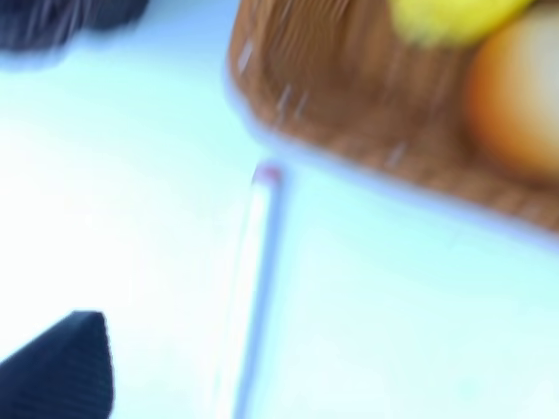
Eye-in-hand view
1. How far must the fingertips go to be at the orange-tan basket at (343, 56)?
roughly 19.4 centimetres
